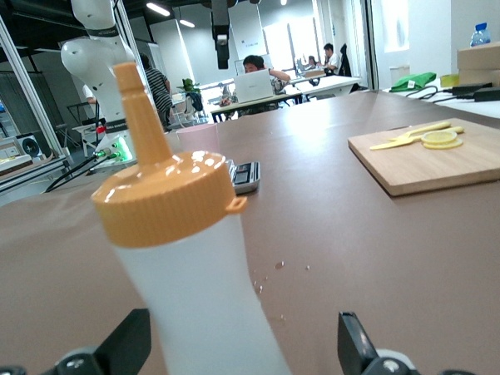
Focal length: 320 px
Scanning the gripper left-to-right across the camera view, does it line up with the pink cup after or before crossing where it is now? before
Suppose the robot wants the bottle at x=169, y=209 dead centre in its view. Should it rotate the camera right or left? left
Suppose a depth sensor's output is colored so far things are bright and near things are dark. Which of the pink cup or the bottle at x=169, y=209 shows up darker? the bottle
With y pointing up, when moving the mouse from the pink cup to the bottle at x=169, y=209, is the vertical offset negative or positive? negative
